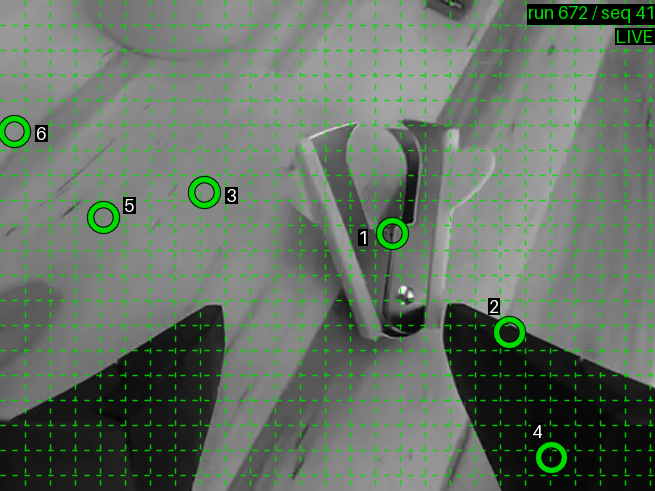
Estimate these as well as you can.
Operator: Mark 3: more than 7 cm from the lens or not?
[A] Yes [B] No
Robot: A
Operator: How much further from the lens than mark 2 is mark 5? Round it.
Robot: 3 cm
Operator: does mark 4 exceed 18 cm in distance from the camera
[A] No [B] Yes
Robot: A
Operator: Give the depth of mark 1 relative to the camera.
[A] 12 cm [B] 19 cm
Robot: A
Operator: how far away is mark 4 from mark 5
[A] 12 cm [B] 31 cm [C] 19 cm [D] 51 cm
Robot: A
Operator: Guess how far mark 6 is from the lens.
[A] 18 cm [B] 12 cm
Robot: B
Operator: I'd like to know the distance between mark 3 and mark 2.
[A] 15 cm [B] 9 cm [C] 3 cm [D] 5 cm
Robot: B
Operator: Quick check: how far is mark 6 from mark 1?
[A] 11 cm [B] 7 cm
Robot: A
